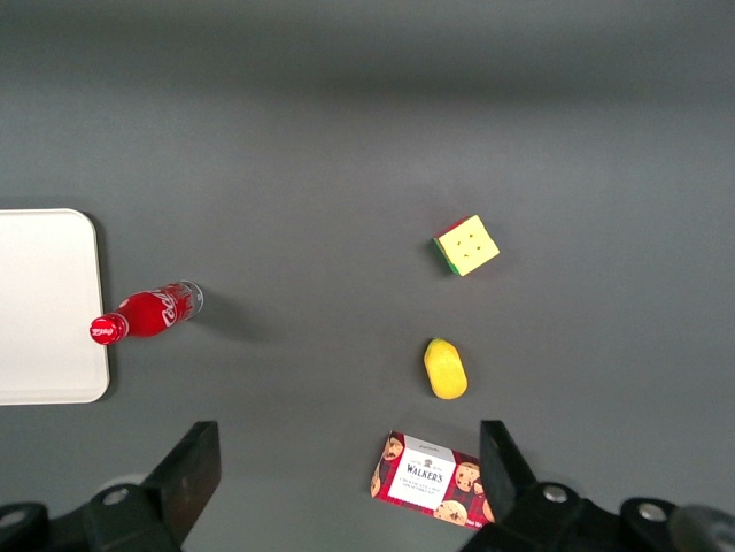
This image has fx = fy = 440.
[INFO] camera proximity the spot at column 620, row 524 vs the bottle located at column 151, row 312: The spot at column 620, row 524.
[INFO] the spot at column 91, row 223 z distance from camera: 0.59m.
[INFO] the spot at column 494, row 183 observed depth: 0.60m.
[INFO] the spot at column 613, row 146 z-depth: 0.60m.
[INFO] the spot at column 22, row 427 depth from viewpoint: 0.61m.
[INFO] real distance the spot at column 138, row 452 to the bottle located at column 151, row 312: 0.27m.
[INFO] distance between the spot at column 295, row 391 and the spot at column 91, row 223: 0.36m.
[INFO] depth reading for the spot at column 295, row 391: 0.62m.
